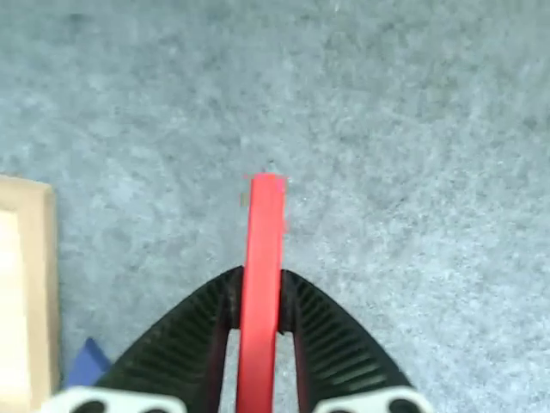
Question: dist the spot at (390, 335) to the spot at (11, 75), in cm?
Answer: About 18.2 cm.

Question: Which is farther from the spot the photo was taken from, the spot at (103, 354) or the spot at (87, 212)?
Answer: The spot at (103, 354).

Question: what depth is the spot at (363, 343) at
Use cm.
Answer: About 9.1 cm.

Question: how far apart the spot at (363, 343) and the spot at (103, 354)
Use cm.
Answer: About 14.1 cm.

Question: Tell me how far into the scene the spot at (362, 127) sits, measured from the camera. Use cm.
Answer: About 14.0 cm.

